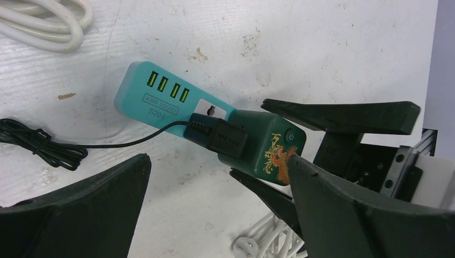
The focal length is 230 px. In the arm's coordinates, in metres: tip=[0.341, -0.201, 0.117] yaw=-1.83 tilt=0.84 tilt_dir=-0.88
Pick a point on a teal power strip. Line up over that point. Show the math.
Teal power strip: at (158, 99)
Spot straight below the gripper: (176, 133)
Gap right in the image: about -0.014 m
Gap up in the image: about 0.033 m
Image right, in the arm's axes = (cos(yaw), sin(yaw)) = (cos(-1.83), sin(-1.83)) = (-0.256, -0.967)
Image up, in the arm's axes = (-sin(yaw), cos(yaw)) = (0.967, -0.256)
Move = gap right * image right + gap up * image up = -0.014 * (-0.256, -0.967) + 0.033 * (0.967, -0.256) = (0.035, 0.005) m
Goal = tip + move = (0.341, -0.201) + (0.035, 0.005) = (0.376, -0.196) m
Length of the move = sqrt(0.035^2 + 0.005^2) = 0.035 m
Lined up before moving (within 0.02 m)? 0.035 >= 0.02, so no
